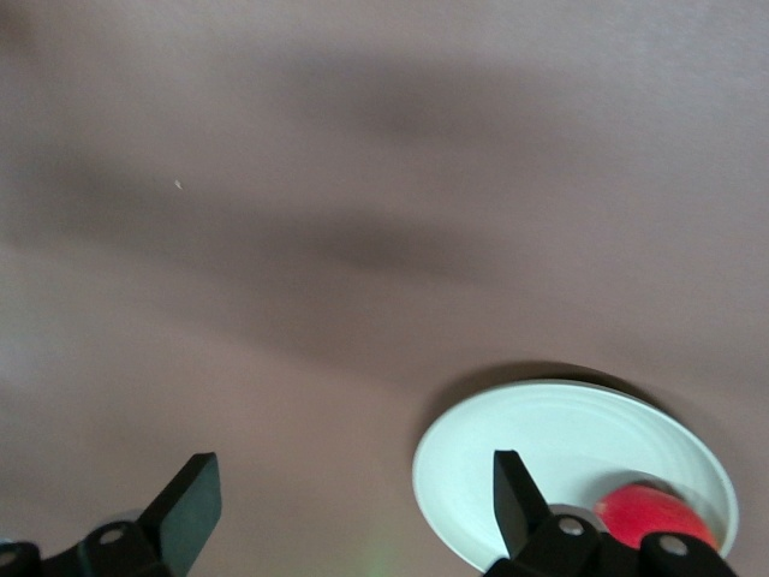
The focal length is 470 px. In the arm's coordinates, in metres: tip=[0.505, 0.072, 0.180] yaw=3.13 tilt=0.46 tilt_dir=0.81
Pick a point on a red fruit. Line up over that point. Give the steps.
Red fruit: at (633, 511)
Where the gripper would land: (452, 269)
Gap right in the image ~ 0.138 m
Gap up in the image ~ -0.143 m
Image right, in the arm's axes = (cos(yaw), sin(yaw)) = (cos(3.13), sin(3.13)) = (-1.000, 0.012)
Image up, in the arm's axes = (-sin(yaw), cos(yaw)) = (-0.012, -1.000)
Move = gap right * image right + gap up * image up = 0.138 * (-1.000, 0.012) + (-0.143) * (-0.012, -1.000) = (-0.136, 0.145) m
Target = tip + move = (0.505, 0.072) + (-0.136, 0.145) = (0.369, 0.217) m
Length of the move = sqrt((-0.136)**2 + 0.145**2) = 0.199 m
Lined up to begin with (within 0.02 m)? 0.199 >= 0.02, so no
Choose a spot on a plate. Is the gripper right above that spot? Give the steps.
Plate: at (585, 439)
Where the gripper would land: (452, 269)
Gap right in the image ~ 0.105 m
Gap up in the image ~ -0.121 m
Image right, in the arm's axes = (cos(yaw), sin(yaw)) = (cos(3.13), sin(3.13)) = (-1.000, 0.012)
Image up, in the arm's axes = (-sin(yaw), cos(yaw)) = (-0.012, -1.000)
Move = gap right * image right + gap up * image up = 0.105 * (-1.000, 0.012) + (-0.121) * (-0.012, -1.000) = (-0.104, 0.122) m
Target = tip + move = (0.505, 0.072) + (-0.104, 0.122) = (0.401, 0.194) m
Length of the move = sqrt((-0.104)**2 + 0.122**2) = 0.160 m
Lined up (within 0.02 m)? 0.160 >= 0.02, so no
